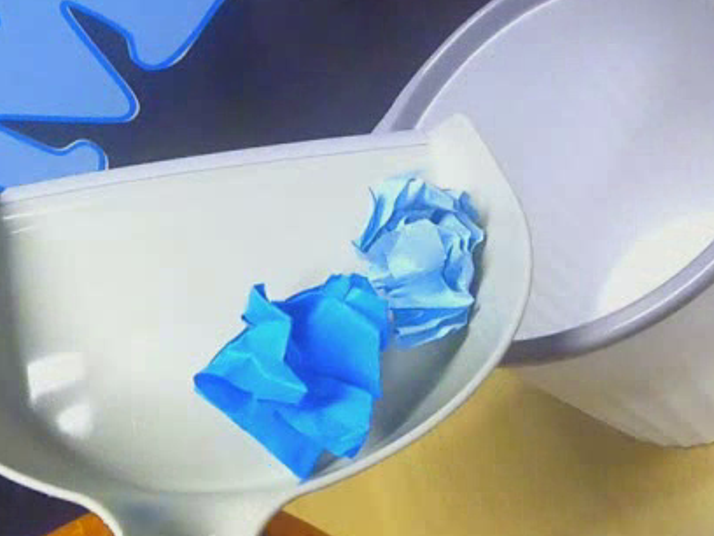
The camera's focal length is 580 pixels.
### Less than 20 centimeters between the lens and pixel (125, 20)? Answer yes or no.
No.

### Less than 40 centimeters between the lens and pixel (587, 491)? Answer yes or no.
Yes.

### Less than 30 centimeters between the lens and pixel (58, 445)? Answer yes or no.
Yes.

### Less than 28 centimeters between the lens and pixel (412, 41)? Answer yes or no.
No.

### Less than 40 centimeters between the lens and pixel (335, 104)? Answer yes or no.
No.

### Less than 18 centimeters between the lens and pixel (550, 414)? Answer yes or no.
No.

